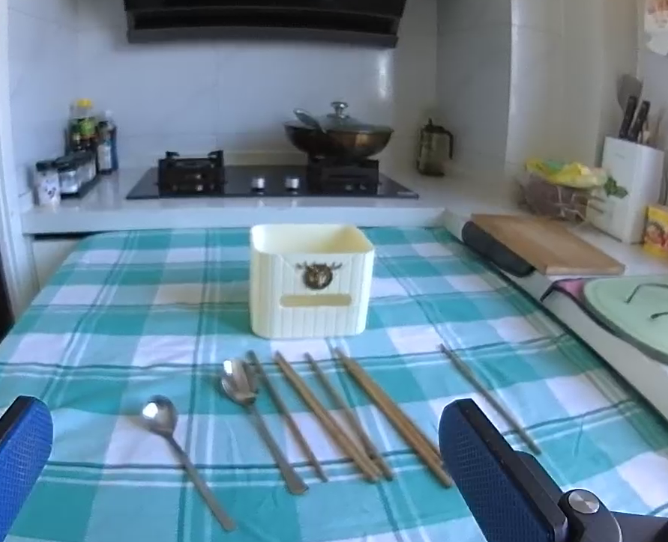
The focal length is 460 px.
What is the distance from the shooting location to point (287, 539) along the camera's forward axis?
1.078 ft

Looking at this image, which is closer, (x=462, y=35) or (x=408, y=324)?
(x=408, y=324)

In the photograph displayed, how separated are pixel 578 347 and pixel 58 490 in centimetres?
70.4

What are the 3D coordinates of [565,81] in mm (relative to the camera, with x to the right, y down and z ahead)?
(699, -535, 1149)

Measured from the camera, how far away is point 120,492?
34.5 cm

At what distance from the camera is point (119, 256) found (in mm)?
850

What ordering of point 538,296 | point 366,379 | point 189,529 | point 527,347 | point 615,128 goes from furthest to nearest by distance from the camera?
1. point 615,128
2. point 538,296
3. point 527,347
4. point 366,379
5. point 189,529

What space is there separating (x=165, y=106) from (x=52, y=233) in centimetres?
66.9

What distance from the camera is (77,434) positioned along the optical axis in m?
0.398

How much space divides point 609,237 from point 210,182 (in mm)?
1074

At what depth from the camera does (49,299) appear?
2.151 feet

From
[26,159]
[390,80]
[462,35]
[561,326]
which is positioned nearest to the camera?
[561,326]

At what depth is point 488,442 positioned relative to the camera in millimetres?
94

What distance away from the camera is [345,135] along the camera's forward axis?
119.0cm

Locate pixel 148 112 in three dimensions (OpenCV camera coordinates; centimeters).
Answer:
(-60.8, -54.0, 140.0)

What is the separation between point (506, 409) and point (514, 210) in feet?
2.549

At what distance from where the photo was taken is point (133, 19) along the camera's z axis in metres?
1.178

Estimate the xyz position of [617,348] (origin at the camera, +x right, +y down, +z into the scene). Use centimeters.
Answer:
(40.9, 10.6, 56.4)

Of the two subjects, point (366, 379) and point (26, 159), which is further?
point (26, 159)

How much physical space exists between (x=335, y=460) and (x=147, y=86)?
1381 millimetres

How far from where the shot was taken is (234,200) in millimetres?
1070

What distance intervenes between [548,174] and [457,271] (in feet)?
1.531

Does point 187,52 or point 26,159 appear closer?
point 26,159
